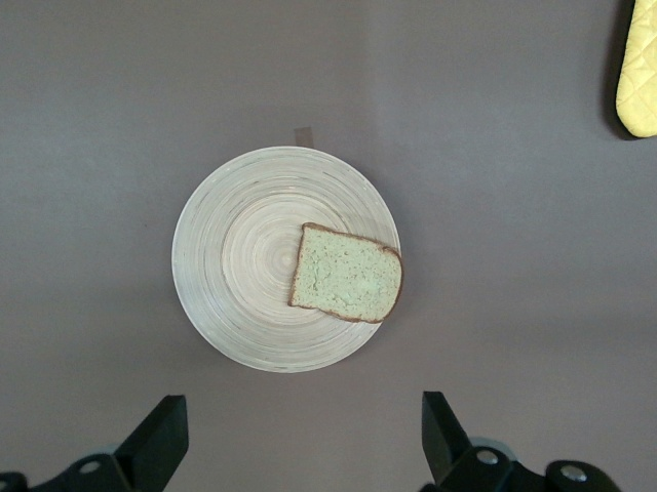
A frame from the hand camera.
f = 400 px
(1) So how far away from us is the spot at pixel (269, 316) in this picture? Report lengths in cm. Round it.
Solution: 56
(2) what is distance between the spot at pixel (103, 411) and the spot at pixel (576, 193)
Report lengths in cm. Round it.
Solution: 74
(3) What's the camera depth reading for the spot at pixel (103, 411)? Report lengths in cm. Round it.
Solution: 58
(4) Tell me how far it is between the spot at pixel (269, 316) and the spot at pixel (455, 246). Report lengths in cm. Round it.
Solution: 28
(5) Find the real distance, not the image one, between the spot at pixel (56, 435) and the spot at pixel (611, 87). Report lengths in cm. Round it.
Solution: 93
